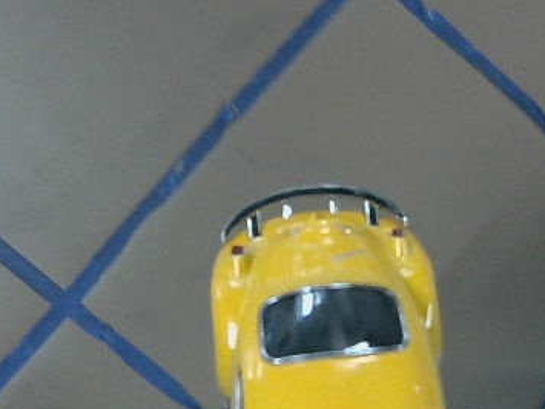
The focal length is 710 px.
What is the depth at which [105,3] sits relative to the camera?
0.37m

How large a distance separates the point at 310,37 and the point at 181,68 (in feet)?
0.23

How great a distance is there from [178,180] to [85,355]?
105 mm

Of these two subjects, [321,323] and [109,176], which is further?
[109,176]

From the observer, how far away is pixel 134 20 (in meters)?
0.37

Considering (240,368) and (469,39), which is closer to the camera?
(240,368)

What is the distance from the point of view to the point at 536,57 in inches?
14.90

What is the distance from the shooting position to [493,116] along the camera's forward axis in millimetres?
379

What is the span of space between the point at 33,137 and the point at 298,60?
5.65 inches

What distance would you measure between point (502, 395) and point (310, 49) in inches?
8.45

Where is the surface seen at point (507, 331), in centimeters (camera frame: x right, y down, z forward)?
(12.8, 6.9, 38.8)

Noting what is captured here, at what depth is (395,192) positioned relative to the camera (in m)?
0.38

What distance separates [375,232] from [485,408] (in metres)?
0.27

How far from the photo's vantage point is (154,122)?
0.37m

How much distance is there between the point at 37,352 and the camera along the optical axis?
37.8cm

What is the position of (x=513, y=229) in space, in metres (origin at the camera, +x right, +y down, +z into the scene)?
(0.130, 0.014, 0.384)

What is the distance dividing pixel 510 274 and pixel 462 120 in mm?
87

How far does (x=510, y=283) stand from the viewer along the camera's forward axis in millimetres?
386

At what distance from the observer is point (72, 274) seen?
376mm

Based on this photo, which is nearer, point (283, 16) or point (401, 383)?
point (401, 383)

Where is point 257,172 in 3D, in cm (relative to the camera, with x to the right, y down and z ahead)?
(-0.8, -1.7, 37.7)
